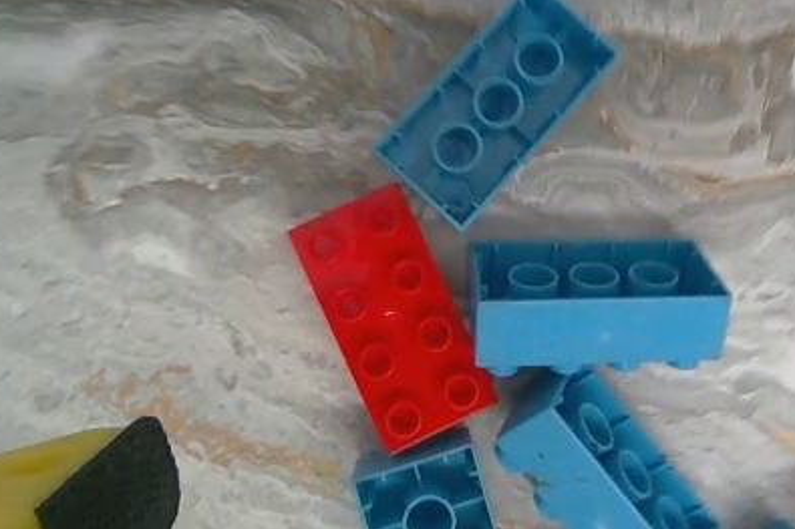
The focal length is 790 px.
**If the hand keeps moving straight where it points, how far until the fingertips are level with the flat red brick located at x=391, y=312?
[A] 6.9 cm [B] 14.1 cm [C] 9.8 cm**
[C] 9.8 cm

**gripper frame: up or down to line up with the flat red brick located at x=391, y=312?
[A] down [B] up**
[A] down

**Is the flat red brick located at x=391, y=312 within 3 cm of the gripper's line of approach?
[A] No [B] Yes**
[A] No

